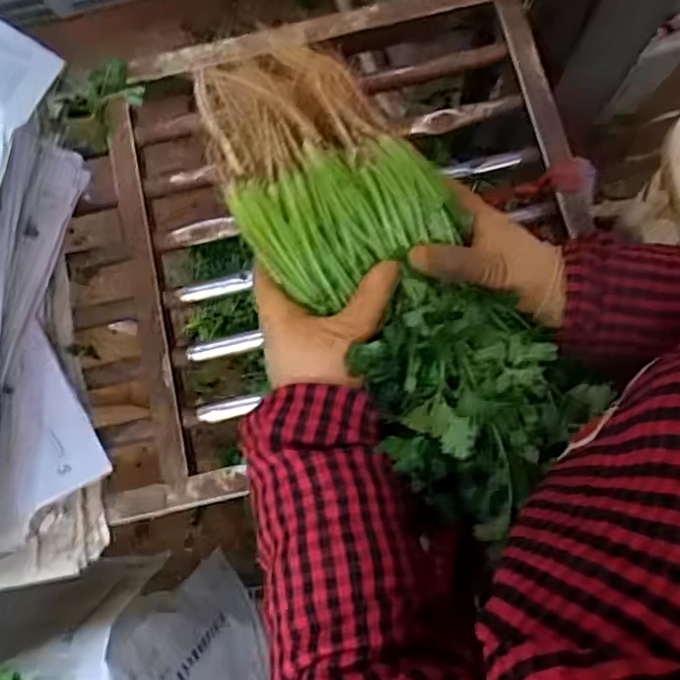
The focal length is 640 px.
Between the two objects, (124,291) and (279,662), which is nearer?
(279,662)

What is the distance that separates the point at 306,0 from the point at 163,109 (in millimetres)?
1604

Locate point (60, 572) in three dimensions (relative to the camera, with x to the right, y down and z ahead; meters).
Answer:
(-0.236, 0.196, 0.541)

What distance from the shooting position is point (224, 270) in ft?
2.497

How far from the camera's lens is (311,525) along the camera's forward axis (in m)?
0.356

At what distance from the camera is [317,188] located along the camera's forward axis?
0.438 metres

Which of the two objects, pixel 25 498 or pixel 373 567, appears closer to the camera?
pixel 373 567

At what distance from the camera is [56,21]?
6.089 feet

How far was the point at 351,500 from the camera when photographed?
0.362 metres

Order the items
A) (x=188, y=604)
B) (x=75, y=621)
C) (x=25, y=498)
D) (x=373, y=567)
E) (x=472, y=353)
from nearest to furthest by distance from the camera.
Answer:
(x=373, y=567) → (x=472, y=353) → (x=25, y=498) → (x=75, y=621) → (x=188, y=604)

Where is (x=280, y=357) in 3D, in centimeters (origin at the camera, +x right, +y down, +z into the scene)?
(-4.0, 1.2, 43.0)

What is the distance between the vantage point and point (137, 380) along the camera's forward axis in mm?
610

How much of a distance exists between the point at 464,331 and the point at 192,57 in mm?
456

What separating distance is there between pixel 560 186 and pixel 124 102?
1.486 ft

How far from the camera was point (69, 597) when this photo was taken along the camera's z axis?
63.8 cm

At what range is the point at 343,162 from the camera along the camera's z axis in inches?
17.46

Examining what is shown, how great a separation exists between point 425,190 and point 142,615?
510mm

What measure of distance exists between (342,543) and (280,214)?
9.04 inches

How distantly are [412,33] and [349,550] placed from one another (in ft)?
1.927

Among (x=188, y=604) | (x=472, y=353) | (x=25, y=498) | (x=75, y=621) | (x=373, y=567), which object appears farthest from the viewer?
(x=188, y=604)

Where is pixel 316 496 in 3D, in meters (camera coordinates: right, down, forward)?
(-0.013, 0.088, 0.361)

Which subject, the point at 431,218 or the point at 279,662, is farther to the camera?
the point at 431,218

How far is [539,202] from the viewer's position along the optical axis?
24.88 inches
